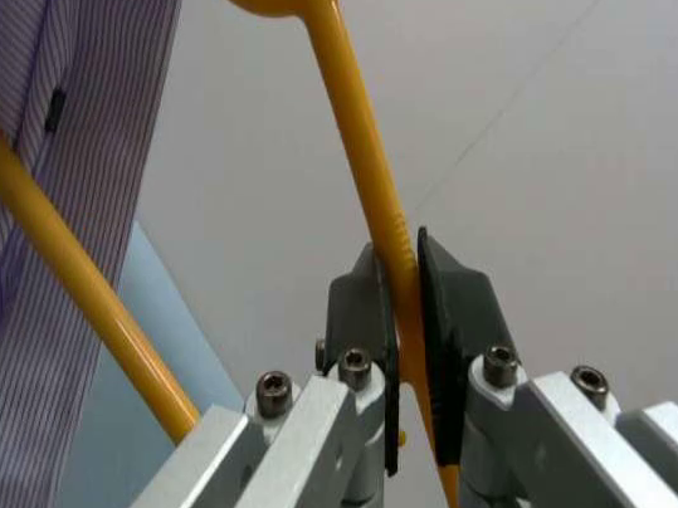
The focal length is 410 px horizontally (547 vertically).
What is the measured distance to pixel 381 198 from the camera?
11.9 cm

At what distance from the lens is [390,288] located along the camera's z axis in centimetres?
12.3

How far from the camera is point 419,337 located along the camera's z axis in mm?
123

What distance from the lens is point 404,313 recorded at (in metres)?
0.123

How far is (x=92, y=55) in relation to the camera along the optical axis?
0.492ft
